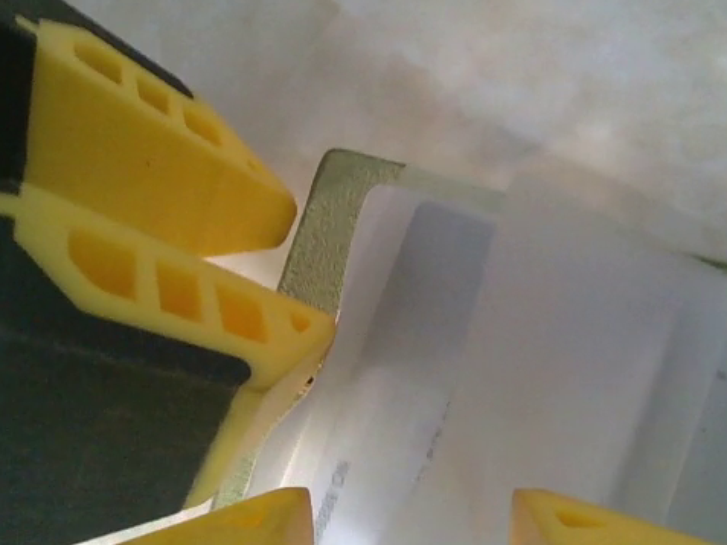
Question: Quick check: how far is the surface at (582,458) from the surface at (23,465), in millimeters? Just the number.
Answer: 104

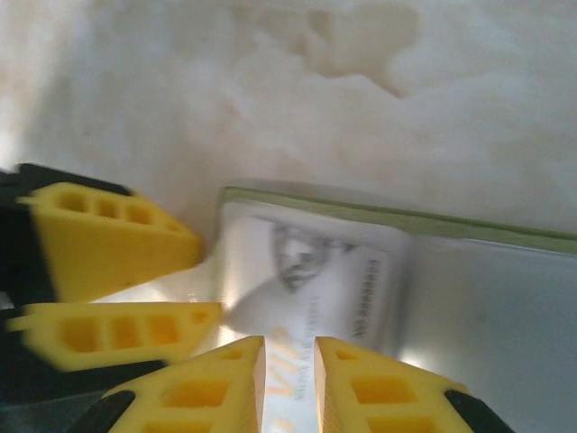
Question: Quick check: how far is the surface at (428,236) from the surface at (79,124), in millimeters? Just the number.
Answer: 192

